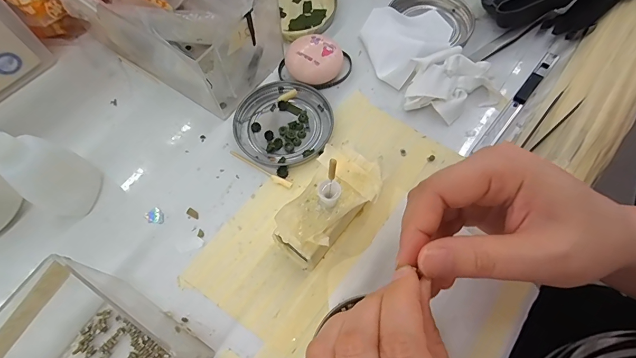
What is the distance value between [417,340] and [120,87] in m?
0.321

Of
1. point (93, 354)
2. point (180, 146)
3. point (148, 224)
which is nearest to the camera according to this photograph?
point (93, 354)

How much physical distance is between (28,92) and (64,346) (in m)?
0.230

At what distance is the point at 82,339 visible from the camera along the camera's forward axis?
0.228 meters

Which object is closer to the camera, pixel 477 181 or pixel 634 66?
pixel 477 181

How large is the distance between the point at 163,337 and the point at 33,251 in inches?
4.94

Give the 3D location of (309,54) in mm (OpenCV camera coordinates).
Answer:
(-7, -104, 298)

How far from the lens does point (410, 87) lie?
0.291 metres

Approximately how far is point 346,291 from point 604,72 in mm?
281

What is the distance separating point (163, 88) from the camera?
31.9cm

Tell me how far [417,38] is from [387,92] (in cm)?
5.9

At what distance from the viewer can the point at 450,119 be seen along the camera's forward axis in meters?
0.290

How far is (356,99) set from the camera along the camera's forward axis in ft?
1.008

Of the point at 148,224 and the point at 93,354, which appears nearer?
the point at 93,354

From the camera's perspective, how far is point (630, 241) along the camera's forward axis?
0.172m

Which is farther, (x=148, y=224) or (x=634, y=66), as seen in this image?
(x=634, y=66)

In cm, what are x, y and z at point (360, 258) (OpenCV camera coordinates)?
(3.0, 5.6, 25.1)

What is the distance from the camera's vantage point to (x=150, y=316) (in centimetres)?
23.6

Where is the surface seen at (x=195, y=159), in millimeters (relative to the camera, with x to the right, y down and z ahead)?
(-99, -16, 289)

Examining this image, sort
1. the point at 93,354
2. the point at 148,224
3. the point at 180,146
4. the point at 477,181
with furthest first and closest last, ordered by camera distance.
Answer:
the point at 180,146
the point at 148,224
the point at 93,354
the point at 477,181

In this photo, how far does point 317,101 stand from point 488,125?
0.142 meters

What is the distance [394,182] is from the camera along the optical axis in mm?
272

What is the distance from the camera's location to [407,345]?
132 mm
